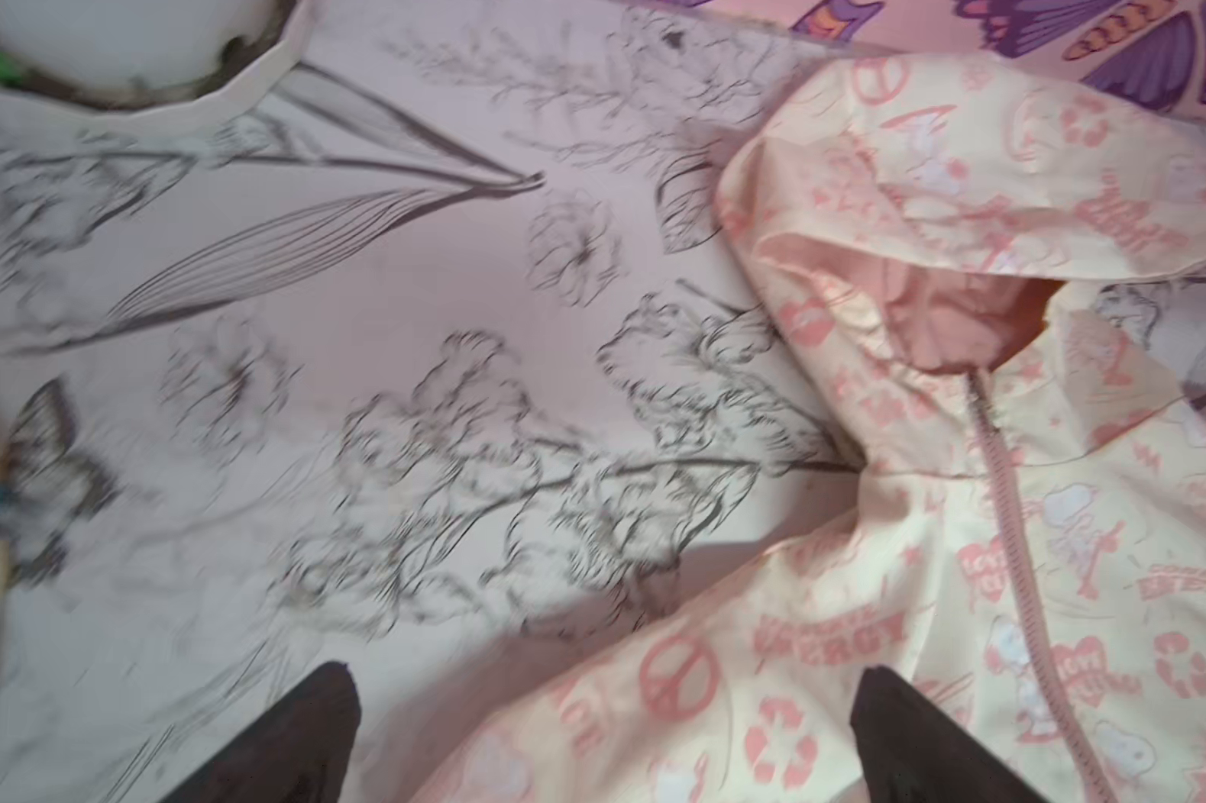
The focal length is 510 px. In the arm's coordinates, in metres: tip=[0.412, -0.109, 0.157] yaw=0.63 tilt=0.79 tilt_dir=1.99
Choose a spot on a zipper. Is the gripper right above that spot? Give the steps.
Zipper: pixel (1103, 801)
Where the gripper would land: (544, 621)
Error right in the image ≈ 0.267 m
Error up in the image ≈ -0.081 m
Image right, in the arm's axes = (cos(yaw), sin(yaw)) = (cos(0.63), sin(0.63)) = (0.808, 0.589)
Image up, in the arm's axes = (-sin(yaw), cos(yaw)) = (-0.589, 0.808)
Move = error right × image right + error up × image up = 0.267 × (0.808, 0.589) + (-0.081) × (-0.589, 0.808) = (0.263, 0.092) m
Target = tip + move = (0.412, -0.109) + (0.263, 0.092) = (0.675, -0.017) m
Distance to move = √(0.263² + 0.092²) = 0.279 m
Lined up (within 0.02 m)? 0.279 ≥ 0.02, so no
